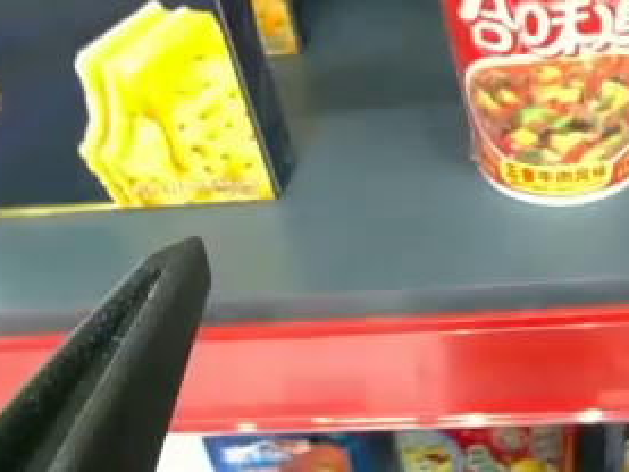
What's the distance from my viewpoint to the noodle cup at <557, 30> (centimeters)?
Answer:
21.9 centimeters, roughly.
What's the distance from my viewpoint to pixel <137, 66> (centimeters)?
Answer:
28.0 centimeters, roughly.
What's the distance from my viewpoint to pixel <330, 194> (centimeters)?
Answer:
30.0 centimeters, roughly.
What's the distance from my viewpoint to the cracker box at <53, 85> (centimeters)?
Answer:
29.2 centimeters, roughly.
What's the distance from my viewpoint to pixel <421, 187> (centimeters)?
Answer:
29.1 centimeters, roughly.
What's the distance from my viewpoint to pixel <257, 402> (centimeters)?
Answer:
26.3 centimeters, roughly.
